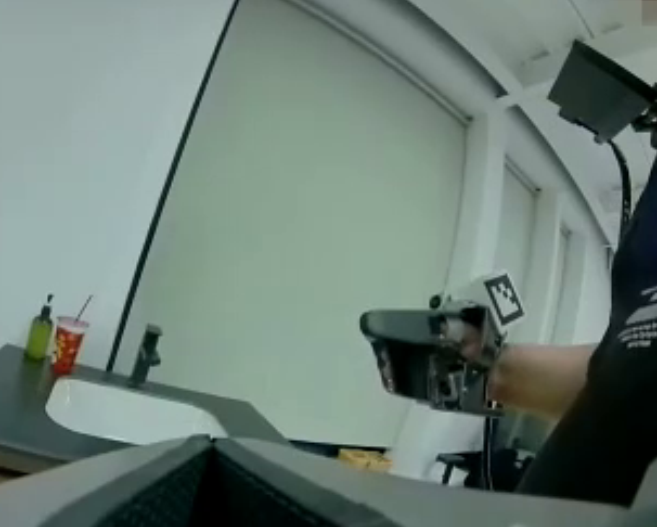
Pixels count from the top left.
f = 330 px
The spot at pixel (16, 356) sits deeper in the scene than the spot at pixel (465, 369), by 0.17 meters.
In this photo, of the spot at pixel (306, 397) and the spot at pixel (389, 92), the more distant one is the spot at pixel (389, 92).
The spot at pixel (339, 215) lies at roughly 1.45 meters from the camera.
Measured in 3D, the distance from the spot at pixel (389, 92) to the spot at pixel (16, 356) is 1.91 meters.
